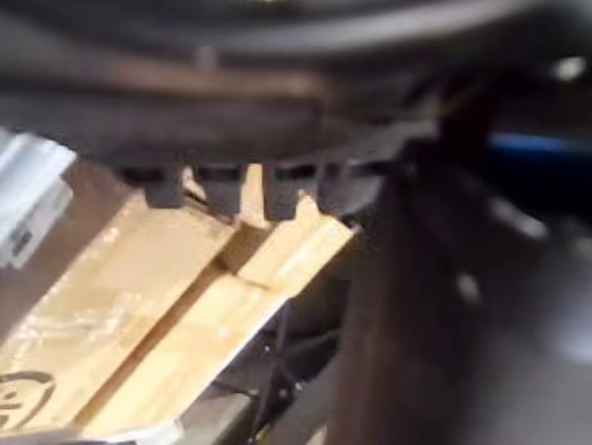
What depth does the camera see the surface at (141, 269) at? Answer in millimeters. Roughly 374 millimeters from the viewpoint.
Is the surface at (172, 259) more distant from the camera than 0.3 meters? yes
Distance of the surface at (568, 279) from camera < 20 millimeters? no
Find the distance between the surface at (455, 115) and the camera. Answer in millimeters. Around 52 millimeters.
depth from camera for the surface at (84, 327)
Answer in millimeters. It's 374 millimeters away.
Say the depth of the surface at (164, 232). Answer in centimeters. 36.4 centimeters, roughly.
